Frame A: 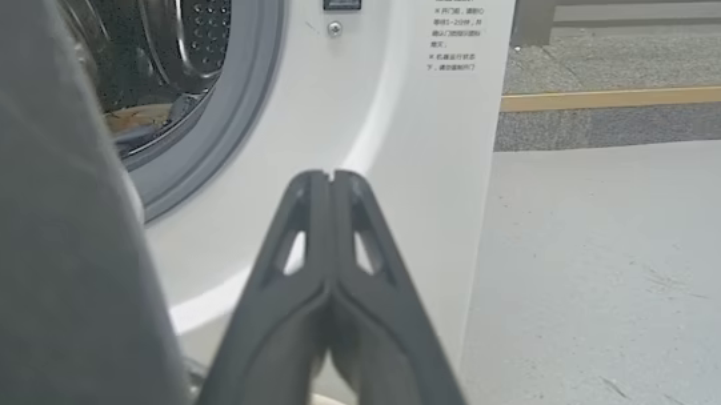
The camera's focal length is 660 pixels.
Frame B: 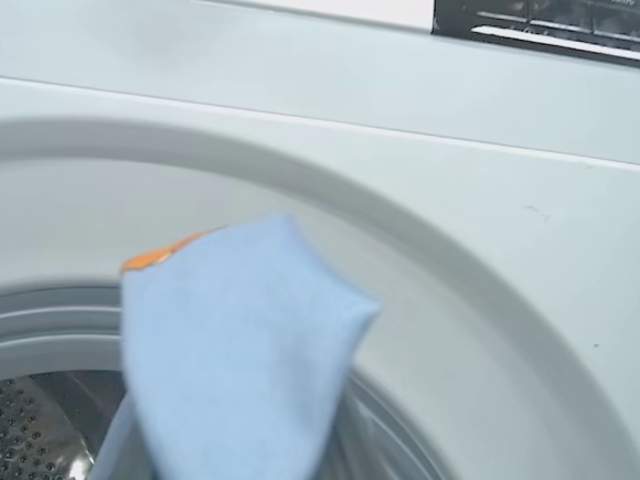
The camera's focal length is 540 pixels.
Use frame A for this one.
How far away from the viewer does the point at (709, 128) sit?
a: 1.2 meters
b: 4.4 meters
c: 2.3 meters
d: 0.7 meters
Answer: a
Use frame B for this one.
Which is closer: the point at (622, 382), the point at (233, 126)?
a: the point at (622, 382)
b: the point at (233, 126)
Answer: b
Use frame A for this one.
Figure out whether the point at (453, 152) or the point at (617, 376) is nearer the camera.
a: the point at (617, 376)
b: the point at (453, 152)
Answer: b
